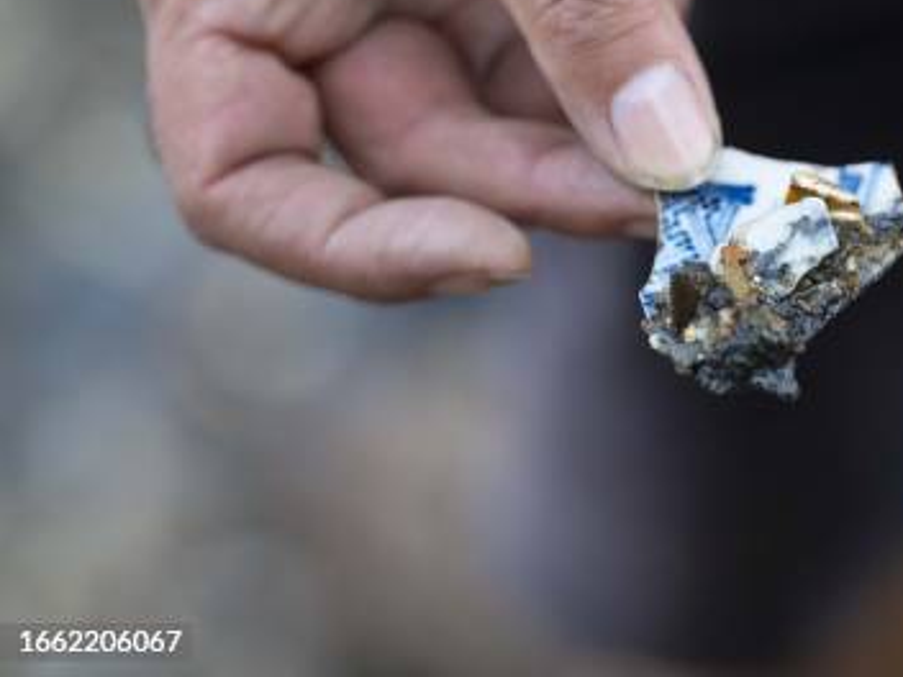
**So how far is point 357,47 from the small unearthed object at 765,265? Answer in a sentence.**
A string stretched from point 357,47 to the small unearthed object at 765,265 would measure 11.0 cm.

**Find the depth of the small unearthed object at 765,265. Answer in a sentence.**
The camera's distance to the small unearthed object at 765,265 comes out to 40.8 cm.

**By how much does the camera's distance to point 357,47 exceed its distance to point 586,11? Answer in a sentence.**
Compared with point 586,11, point 357,47 is farther from the lens by 6.3 cm.

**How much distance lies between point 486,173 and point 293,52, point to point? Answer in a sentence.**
From point 486,173 to point 293,52 it is 4.8 cm.

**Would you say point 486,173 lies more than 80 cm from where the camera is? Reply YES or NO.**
NO

